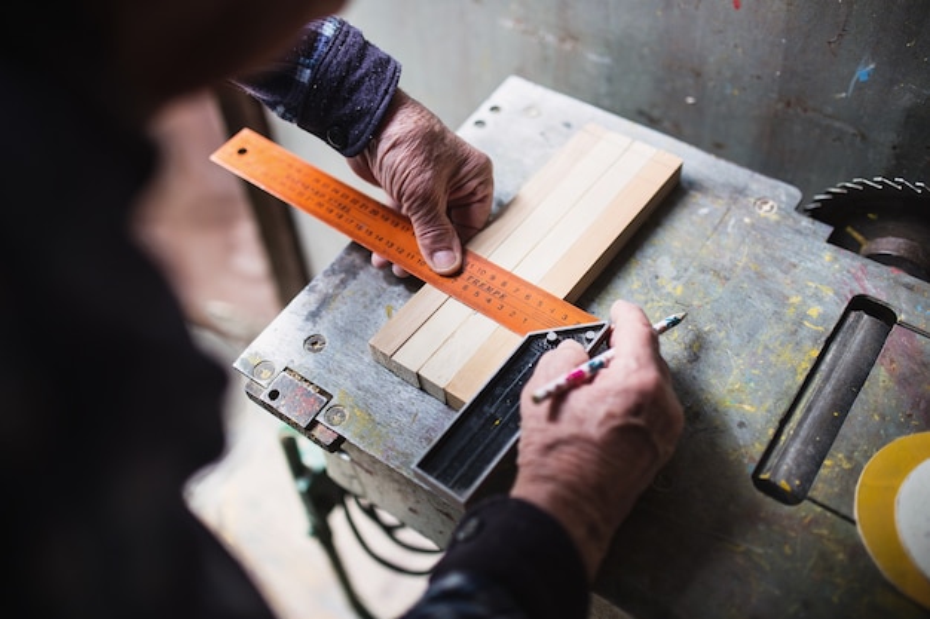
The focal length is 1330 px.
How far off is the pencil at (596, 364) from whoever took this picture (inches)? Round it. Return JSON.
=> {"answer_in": 30}
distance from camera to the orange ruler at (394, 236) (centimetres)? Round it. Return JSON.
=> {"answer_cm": 88}
